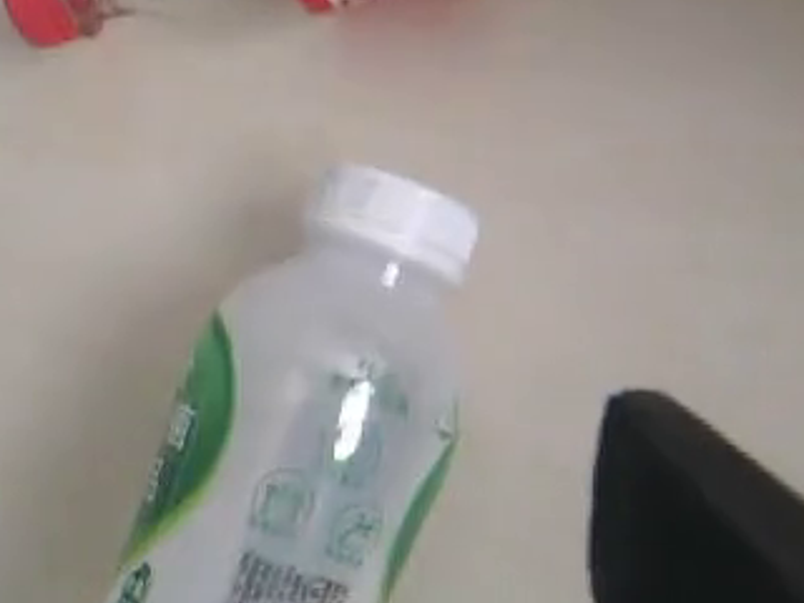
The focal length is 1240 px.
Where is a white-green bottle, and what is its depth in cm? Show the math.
Pixel: (310, 440)
Opposite edges: (156, 459), (402, 560)
Span in pixels = sqrt((402 - 156)**2 + (560 - 459)**2) = 266 px
Physical span ~ 5.7 cm
Distance = focal length * physical span / span in pixels = 1240 * 5.7 / 266 = 26.6 cm
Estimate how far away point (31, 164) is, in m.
0.391
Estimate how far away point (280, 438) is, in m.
0.255
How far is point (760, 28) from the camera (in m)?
0.319
